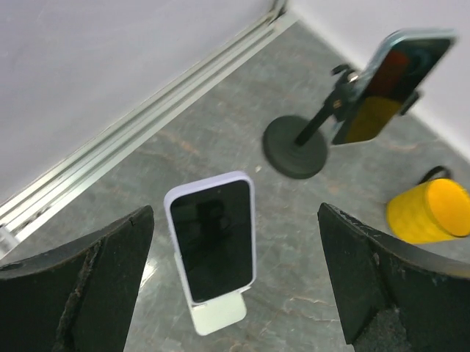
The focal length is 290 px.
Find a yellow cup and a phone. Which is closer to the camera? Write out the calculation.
Yellow cup: pixel (431, 213), depth ≈ 38.2 cm
Phone: pixel (209, 210), depth ≈ 23.9 cm
Comparison: 23.9 < 38.2
Closer to the camera: phone
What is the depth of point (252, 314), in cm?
36.7
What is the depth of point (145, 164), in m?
0.407
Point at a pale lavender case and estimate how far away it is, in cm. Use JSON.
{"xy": [224, 179], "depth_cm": 23.0}
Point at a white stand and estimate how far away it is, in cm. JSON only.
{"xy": [221, 312], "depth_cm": 35.2}
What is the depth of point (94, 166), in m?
0.411
